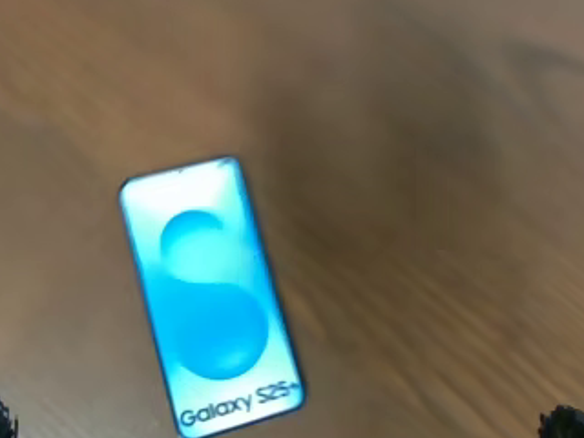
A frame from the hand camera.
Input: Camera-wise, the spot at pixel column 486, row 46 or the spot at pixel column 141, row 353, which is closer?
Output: The spot at pixel column 141, row 353 is nearer the lens.
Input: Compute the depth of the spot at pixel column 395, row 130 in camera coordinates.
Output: Roughly 0.400 meters from the viewpoint.
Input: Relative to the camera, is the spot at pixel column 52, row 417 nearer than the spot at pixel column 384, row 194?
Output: Yes.
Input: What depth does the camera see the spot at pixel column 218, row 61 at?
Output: The camera is 0.393 meters from the spot at pixel column 218, row 61.
